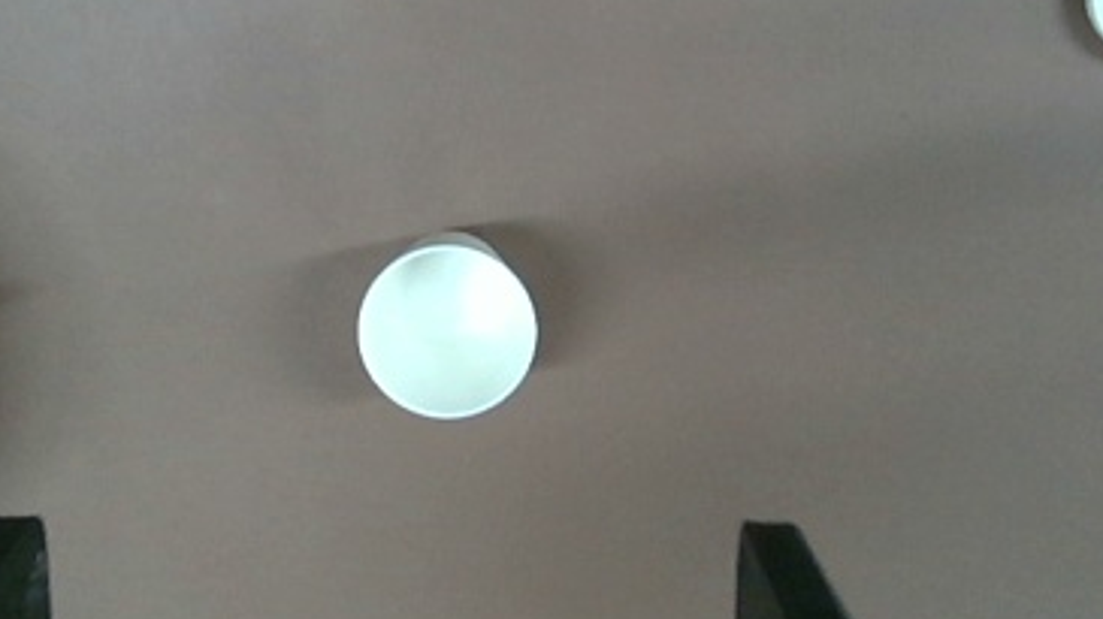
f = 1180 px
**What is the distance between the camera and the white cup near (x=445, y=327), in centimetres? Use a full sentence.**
From the lens, the white cup near (x=445, y=327) is about 52.2 cm away.

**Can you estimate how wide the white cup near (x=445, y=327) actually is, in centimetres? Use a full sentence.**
The true width of the white cup near (x=445, y=327) is 7.7 cm.

